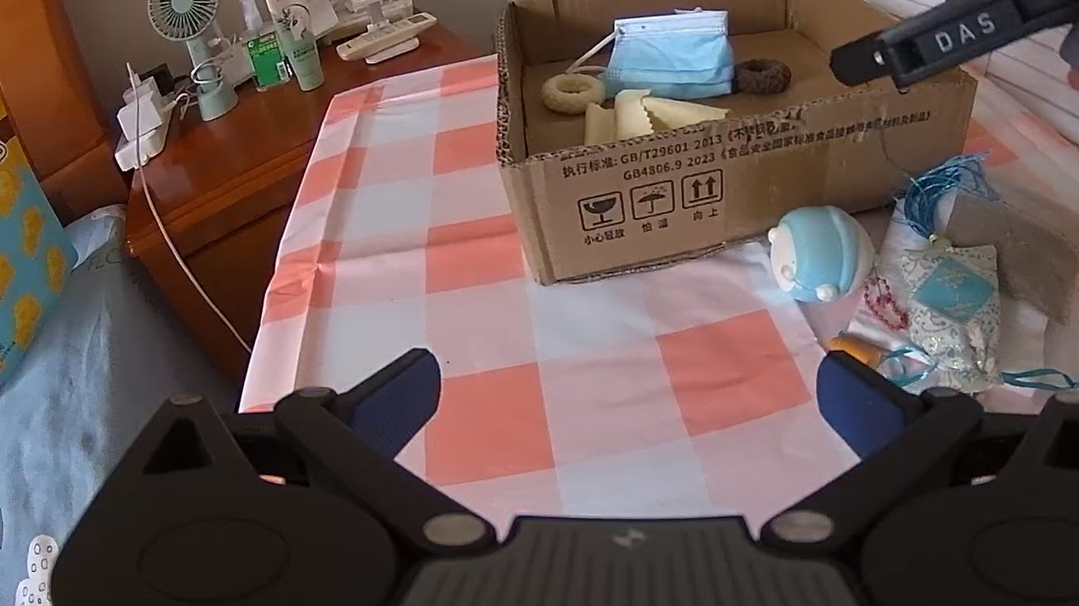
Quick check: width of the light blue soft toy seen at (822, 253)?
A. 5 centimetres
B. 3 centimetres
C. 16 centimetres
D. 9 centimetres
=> A. 5 centimetres
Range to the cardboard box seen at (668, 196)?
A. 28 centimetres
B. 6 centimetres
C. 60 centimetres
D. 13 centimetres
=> A. 28 centimetres
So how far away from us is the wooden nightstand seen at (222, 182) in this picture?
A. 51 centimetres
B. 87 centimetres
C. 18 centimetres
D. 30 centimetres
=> A. 51 centimetres
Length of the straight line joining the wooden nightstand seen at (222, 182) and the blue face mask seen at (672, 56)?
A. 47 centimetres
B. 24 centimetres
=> A. 47 centimetres
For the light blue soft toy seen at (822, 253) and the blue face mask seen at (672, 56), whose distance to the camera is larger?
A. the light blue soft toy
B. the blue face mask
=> B. the blue face mask
